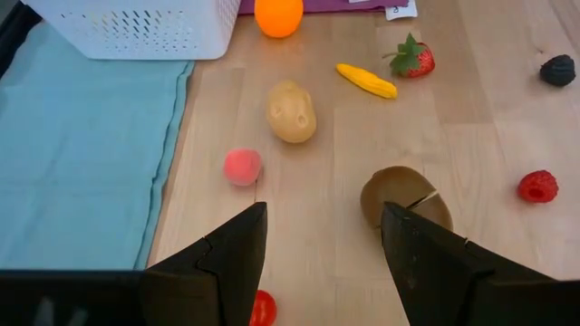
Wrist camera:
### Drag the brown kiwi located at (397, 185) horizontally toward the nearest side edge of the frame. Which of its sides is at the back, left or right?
Left

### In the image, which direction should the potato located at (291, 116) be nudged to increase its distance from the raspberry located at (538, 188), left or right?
Left

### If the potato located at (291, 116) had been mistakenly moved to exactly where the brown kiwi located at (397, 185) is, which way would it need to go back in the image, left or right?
Left

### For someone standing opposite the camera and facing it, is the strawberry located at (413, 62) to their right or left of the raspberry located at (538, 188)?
Right

